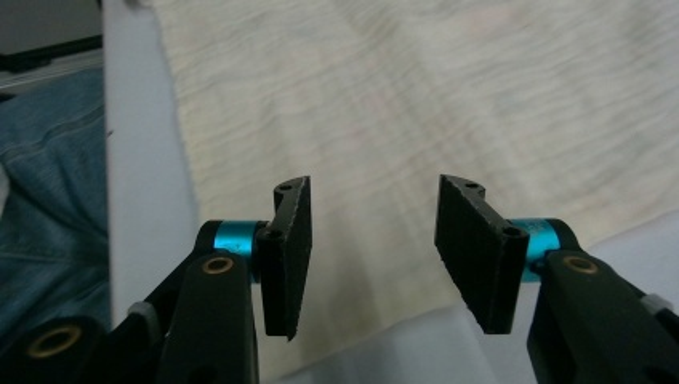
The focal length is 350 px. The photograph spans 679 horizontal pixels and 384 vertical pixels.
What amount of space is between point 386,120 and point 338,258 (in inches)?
2.82

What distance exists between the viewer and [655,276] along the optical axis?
12.1cm

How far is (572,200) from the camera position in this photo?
0.453ft

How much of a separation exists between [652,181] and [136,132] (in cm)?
23.4

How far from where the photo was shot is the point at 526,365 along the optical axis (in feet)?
0.359

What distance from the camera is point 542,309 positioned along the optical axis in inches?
2.72

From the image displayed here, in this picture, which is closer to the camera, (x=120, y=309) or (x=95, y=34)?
(x=120, y=309)

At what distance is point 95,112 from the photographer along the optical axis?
0.308m

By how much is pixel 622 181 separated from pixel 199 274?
162mm

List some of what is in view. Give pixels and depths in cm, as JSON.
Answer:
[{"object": "cloth", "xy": [417, 103], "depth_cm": 17.0}]

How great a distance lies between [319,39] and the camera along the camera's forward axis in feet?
0.661

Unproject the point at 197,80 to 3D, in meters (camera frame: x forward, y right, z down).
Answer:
(0.191, -0.078, -0.061)

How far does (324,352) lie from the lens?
0.116 metres

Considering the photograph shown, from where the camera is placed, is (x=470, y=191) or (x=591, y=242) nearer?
(x=470, y=191)

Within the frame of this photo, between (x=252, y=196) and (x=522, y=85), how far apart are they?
141mm

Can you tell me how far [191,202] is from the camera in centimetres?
15.1

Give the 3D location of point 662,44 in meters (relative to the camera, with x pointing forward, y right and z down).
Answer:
(0.180, 0.168, -0.077)

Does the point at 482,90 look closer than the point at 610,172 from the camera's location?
No
